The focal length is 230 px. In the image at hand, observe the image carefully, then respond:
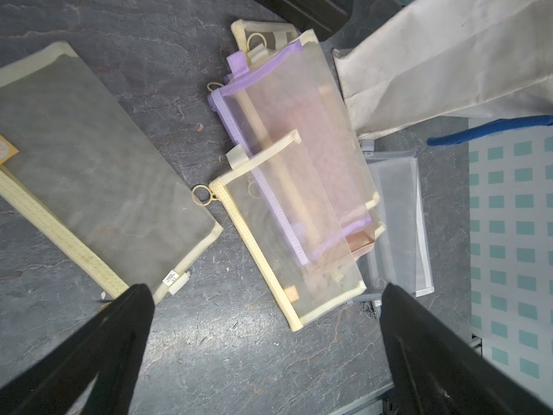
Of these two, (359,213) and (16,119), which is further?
(359,213)

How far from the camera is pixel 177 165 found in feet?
0.833

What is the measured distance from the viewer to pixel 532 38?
9.47 inches

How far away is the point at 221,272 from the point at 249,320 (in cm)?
7.2

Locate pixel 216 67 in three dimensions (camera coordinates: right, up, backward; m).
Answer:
(-0.075, 0.163, -0.280)

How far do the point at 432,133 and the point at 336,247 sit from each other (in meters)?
0.431

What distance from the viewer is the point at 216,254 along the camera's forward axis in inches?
10.89

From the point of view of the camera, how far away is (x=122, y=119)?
225 mm

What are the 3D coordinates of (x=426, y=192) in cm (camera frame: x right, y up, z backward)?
(33.0, 3.3, -53.6)

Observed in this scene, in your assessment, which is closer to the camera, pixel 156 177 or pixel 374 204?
pixel 156 177

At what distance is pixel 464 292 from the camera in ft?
2.032

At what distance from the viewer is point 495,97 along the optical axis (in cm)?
26.6

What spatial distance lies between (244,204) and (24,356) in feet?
0.783

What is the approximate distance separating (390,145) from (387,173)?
11.0 cm

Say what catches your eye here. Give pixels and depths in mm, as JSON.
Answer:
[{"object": "single yellow-edged pouch", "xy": [71, 157], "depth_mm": 202}]

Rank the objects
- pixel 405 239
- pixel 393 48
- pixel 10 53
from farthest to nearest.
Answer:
1. pixel 405 239
2. pixel 393 48
3. pixel 10 53

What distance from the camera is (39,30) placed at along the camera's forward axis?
19.1cm

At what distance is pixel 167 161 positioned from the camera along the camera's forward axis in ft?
0.814
